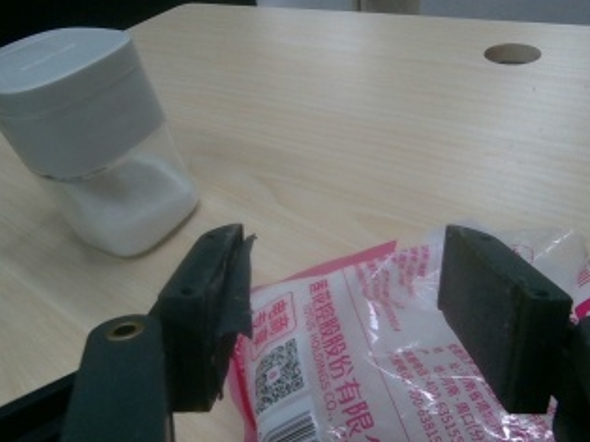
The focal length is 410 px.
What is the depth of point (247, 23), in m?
0.564
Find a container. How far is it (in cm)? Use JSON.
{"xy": [61, 89], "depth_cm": 18.8}
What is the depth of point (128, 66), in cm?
20.8
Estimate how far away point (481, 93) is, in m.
0.348
